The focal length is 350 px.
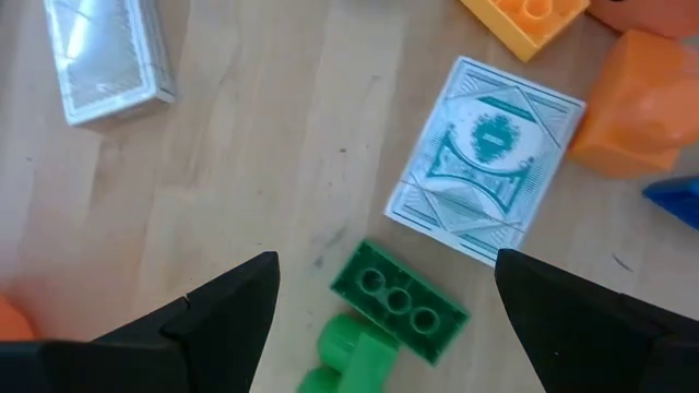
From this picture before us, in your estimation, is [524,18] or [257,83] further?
[257,83]

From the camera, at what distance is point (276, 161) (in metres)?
0.214

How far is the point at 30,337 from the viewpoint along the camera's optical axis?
0.227m

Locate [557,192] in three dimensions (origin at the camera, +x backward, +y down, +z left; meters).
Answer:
(-0.185, -0.004, -0.108)

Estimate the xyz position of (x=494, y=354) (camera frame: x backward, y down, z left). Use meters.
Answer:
(-0.187, 0.082, -0.075)

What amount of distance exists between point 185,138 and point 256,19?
8.8 cm

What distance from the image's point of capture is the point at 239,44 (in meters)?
0.222

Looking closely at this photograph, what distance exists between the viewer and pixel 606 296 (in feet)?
0.237

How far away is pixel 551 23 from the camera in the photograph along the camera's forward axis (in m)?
0.169

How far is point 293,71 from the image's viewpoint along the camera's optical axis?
21.4 centimetres

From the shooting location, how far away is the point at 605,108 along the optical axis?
152 millimetres

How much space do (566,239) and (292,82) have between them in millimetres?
177

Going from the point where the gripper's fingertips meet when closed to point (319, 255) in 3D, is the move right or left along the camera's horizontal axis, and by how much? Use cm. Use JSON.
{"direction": "left", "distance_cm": 2.9}

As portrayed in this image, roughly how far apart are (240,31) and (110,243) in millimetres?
163

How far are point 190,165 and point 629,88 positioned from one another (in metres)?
0.233

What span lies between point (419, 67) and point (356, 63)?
0.037 m

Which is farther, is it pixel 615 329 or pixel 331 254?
pixel 331 254

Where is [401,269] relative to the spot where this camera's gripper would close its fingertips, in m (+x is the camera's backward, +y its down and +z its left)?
(-0.065, 0.015, -0.014)

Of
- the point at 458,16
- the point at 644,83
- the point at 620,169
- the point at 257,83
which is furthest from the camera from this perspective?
the point at 257,83

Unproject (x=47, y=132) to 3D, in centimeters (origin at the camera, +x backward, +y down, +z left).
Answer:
(-24.5, -4.7, 21.3)

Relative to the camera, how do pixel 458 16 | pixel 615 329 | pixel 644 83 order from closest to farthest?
pixel 615 329
pixel 644 83
pixel 458 16

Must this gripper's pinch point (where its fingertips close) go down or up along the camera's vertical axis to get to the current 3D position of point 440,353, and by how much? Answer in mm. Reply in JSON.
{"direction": "down", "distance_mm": 55}

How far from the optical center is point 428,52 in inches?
7.89

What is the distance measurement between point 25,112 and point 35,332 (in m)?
0.153

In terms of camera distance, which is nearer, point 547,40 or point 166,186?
point 547,40

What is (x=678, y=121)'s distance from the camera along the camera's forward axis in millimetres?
129

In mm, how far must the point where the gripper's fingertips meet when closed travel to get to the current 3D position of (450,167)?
86
